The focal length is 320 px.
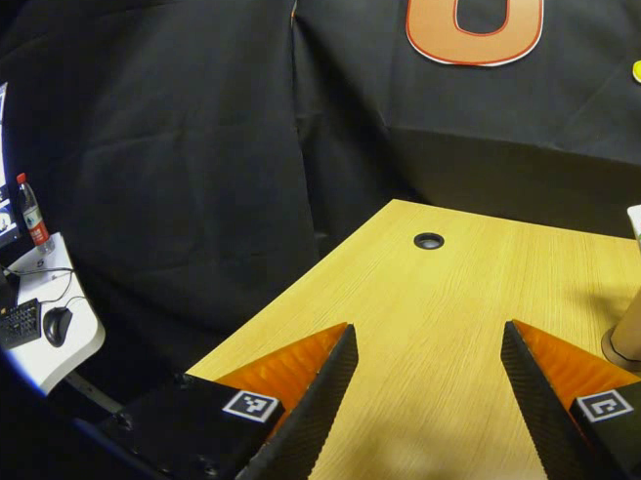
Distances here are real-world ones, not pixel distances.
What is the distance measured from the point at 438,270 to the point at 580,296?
203 millimetres

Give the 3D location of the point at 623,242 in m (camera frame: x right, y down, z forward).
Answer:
(0.497, 0.027, 0.334)

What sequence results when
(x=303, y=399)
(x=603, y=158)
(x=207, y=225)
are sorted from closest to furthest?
1. (x=303, y=399)
2. (x=603, y=158)
3. (x=207, y=225)

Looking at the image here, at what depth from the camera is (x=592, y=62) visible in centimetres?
26.6

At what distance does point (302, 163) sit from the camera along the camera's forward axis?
62.1cm

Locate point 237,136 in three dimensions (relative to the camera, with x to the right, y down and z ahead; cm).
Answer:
(-16.6, -20.4, 53.3)

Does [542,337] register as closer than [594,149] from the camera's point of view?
Yes

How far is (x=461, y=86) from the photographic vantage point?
0.426 meters

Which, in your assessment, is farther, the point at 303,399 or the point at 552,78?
the point at 552,78

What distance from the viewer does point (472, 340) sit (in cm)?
29.1

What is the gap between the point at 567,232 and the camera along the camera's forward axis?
15.75 inches

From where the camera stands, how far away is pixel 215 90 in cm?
47.2

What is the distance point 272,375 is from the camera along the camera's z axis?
113mm

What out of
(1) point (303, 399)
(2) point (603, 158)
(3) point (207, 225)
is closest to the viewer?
(1) point (303, 399)

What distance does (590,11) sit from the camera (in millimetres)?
215

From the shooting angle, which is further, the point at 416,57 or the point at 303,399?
the point at 416,57

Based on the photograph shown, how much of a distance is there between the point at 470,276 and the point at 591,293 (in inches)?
6.85

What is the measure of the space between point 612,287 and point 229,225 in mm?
665

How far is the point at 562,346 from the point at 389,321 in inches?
10.11

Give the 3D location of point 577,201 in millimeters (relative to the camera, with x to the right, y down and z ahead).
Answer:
(422, -63, 378)

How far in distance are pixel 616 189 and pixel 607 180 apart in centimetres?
2.7

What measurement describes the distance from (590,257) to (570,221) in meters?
0.101

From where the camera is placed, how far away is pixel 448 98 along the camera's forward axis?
1.474 ft
